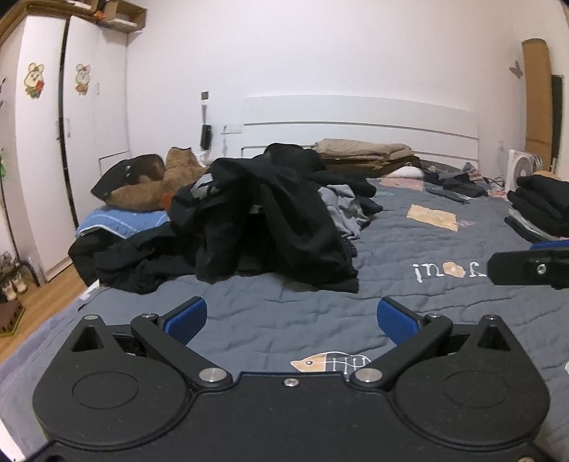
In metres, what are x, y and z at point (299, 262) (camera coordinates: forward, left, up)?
(0.473, -0.013, -0.051)

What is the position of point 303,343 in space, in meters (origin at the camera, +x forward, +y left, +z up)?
(0.367, -0.017, -0.160)

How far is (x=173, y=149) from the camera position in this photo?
102.6 cm

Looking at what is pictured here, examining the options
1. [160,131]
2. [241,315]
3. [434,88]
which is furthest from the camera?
[160,131]

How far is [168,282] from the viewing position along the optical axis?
51.1 cm

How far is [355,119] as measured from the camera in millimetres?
1647

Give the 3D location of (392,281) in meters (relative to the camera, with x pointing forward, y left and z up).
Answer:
(0.514, -0.207, -0.098)

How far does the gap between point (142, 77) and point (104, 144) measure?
2.197 feet

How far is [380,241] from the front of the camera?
69.3cm

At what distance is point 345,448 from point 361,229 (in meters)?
0.77

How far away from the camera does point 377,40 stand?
1.45 m

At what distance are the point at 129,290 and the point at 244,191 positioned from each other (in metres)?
0.32

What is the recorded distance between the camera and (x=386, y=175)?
1450 mm

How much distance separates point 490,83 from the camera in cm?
138.8

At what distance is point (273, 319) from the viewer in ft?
1.38

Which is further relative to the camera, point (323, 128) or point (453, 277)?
point (323, 128)

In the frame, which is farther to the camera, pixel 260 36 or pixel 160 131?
pixel 160 131

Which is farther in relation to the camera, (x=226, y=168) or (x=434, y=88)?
(x=434, y=88)

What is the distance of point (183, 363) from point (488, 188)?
6.127 feet

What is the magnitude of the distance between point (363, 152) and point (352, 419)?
59.79 inches

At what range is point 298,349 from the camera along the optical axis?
357 mm

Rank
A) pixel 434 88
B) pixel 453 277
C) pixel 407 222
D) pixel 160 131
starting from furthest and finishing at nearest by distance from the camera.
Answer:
pixel 160 131 > pixel 434 88 > pixel 407 222 > pixel 453 277

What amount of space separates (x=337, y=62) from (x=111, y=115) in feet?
6.04
